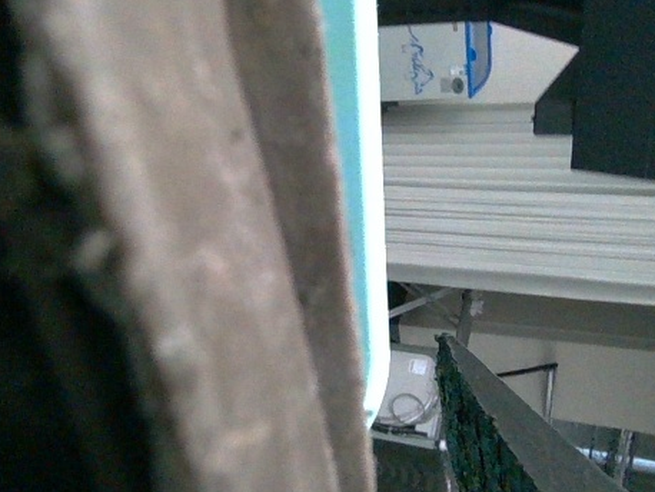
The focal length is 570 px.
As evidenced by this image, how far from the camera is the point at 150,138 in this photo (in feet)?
0.223

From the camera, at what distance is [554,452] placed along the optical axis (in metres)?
0.074

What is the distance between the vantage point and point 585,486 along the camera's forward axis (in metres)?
0.069

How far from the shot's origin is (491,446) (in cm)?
8.2

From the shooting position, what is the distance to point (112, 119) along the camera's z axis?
0.207 ft

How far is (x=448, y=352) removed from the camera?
0.328ft

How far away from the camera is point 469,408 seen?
0.089 metres

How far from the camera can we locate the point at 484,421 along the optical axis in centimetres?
8.4

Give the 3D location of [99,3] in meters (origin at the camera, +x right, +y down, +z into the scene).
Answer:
(-0.026, -0.027, 0.062)

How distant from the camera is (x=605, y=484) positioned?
7.0 cm
